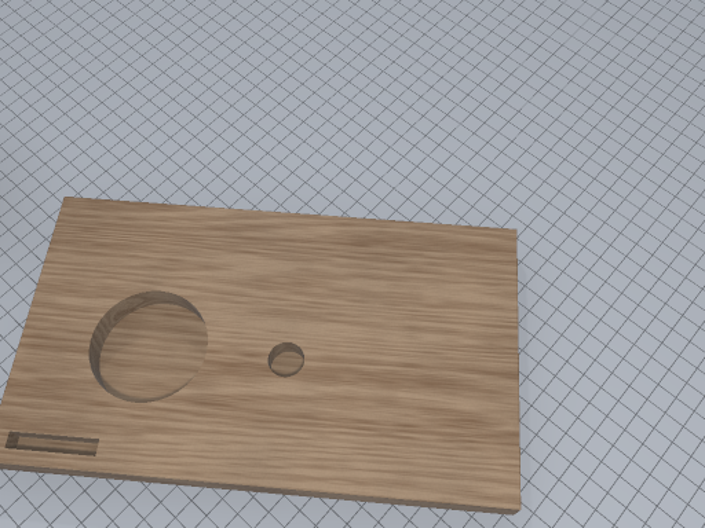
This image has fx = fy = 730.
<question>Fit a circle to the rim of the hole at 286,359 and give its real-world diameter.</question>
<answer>1.5 cm</answer>
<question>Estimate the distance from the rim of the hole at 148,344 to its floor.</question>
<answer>1.4 cm</answer>
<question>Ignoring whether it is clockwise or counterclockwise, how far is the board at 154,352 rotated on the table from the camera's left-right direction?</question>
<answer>5°</answer>
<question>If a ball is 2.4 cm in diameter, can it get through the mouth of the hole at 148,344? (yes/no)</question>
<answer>Yes</answer>
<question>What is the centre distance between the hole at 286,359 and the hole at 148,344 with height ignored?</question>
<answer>5.7 cm</answer>
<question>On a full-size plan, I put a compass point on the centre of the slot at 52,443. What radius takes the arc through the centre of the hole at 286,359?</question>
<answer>9.5 cm</answer>
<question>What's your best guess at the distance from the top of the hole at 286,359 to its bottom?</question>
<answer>1.1 cm</answer>
